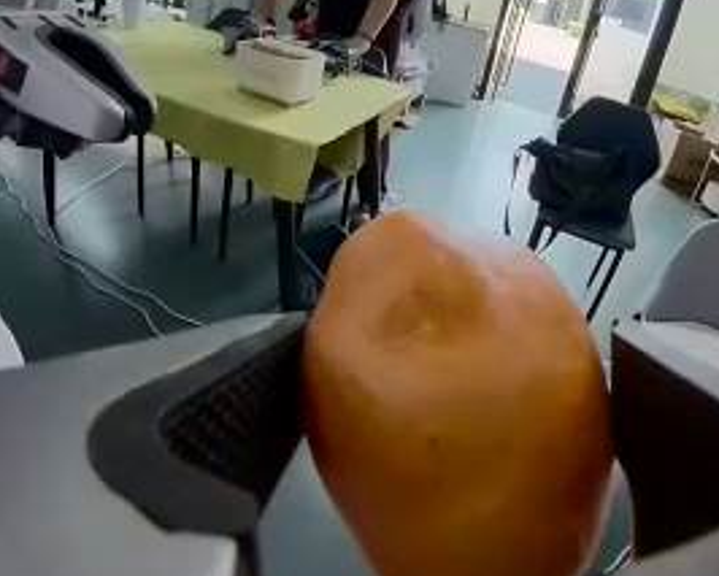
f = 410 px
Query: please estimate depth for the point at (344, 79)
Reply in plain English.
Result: It's 1.20 meters away.
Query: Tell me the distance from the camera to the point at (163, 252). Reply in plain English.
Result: Roughly 1.58 meters.
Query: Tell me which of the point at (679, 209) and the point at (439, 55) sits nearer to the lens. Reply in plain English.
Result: The point at (679, 209) is closer.
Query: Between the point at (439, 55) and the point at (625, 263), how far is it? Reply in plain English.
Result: That's roughly 2.46 meters.
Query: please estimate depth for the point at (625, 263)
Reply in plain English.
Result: Its depth is about 1.87 meters.
